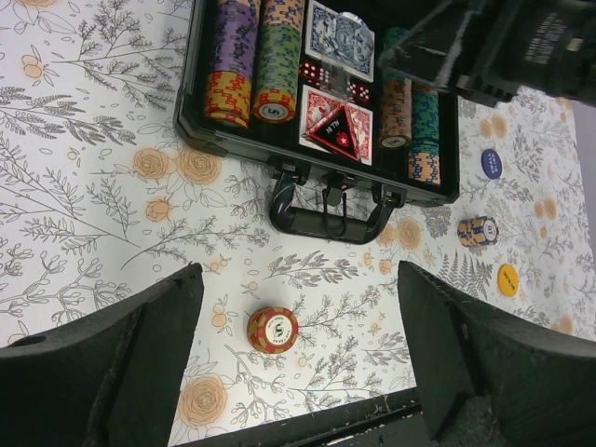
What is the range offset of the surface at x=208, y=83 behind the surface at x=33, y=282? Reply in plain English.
The surface at x=208, y=83 is farther by 5.0 cm.

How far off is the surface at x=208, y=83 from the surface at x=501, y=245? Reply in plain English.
roughly 47.1 cm

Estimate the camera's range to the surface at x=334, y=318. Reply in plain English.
Estimated at 37.6 cm.

